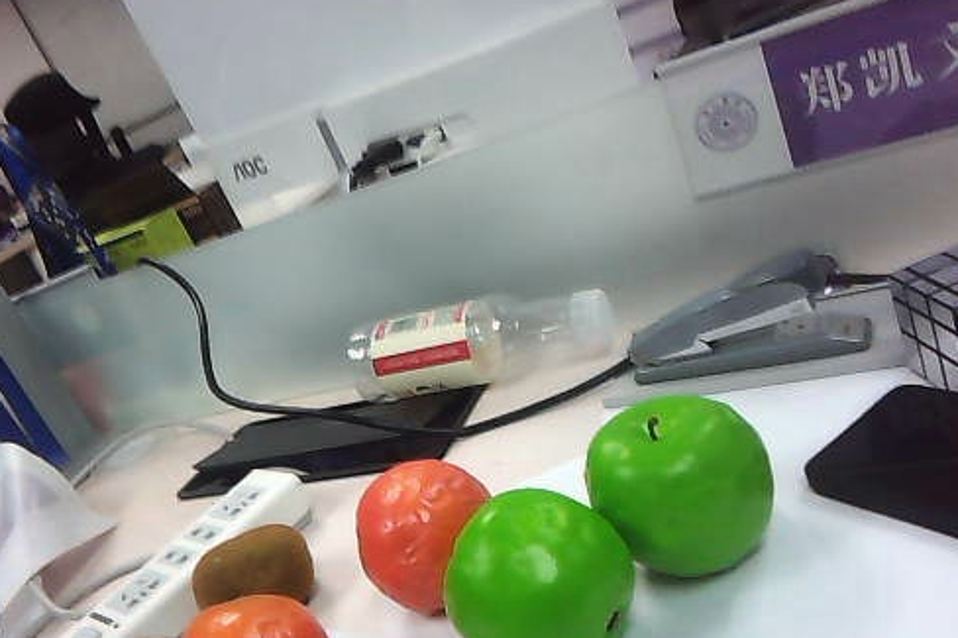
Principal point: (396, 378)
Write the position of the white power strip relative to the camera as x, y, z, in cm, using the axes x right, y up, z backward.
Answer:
(-14.7, -13.8, -53.8)
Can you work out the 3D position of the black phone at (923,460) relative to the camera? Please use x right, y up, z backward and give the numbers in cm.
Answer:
(23.0, -3.6, -39.2)
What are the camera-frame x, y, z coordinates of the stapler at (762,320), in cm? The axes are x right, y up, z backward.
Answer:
(21.4, 3.3, -52.3)
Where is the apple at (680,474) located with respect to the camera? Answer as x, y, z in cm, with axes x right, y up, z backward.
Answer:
(11.9, -4.0, -37.4)
